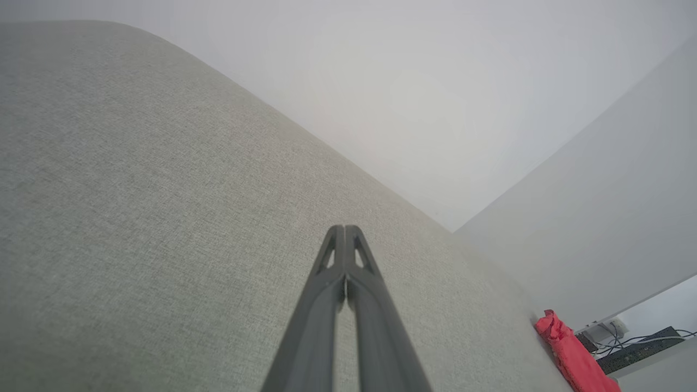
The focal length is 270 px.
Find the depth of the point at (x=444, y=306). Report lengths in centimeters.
That's 32.6 centimeters.
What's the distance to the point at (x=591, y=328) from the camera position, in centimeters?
It's about 107.4 centimeters away.
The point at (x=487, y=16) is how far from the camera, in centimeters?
The depth is 53.6 centimeters.
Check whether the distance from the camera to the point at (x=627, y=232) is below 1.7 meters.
Yes.
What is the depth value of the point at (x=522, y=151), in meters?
0.692 meters or so.
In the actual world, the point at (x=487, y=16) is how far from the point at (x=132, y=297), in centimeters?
My estimate is 70.4 centimeters.
